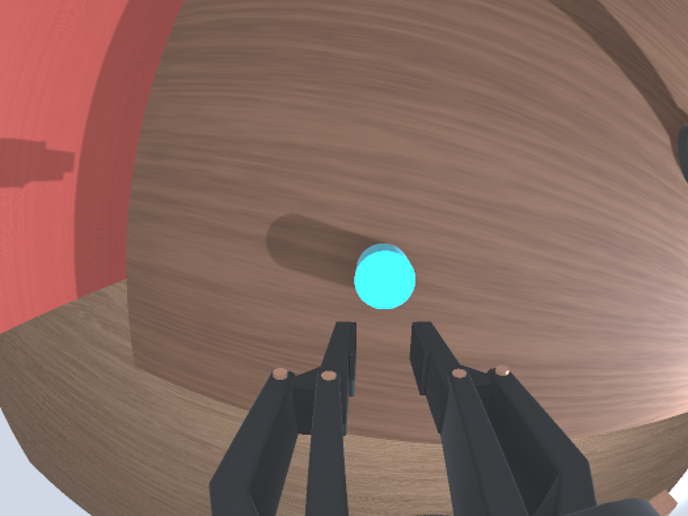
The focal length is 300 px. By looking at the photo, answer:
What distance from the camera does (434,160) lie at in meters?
0.226

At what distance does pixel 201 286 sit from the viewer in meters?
0.266

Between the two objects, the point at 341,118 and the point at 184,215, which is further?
the point at 184,215

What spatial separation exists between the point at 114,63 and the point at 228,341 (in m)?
0.514

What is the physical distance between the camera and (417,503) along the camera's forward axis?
3.893ft

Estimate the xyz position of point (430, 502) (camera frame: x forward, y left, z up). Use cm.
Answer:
(118.0, -42.0, -130.7)

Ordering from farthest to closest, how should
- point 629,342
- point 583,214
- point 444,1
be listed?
1. point 629,342
2. point 583,214
3. point 444,1

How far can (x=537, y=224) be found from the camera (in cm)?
22.8

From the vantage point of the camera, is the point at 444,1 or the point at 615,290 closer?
the point at 444,1

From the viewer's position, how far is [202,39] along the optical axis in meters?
0.219

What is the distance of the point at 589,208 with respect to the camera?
0.219 m

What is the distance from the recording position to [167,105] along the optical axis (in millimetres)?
234

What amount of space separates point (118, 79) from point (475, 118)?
0.580 meters

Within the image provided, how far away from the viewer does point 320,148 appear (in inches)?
9.15

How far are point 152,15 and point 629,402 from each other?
105.0 cm

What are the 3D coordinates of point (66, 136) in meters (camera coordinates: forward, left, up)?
(0.305, 0.446, 0.183)

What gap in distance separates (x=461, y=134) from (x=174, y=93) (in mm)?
271
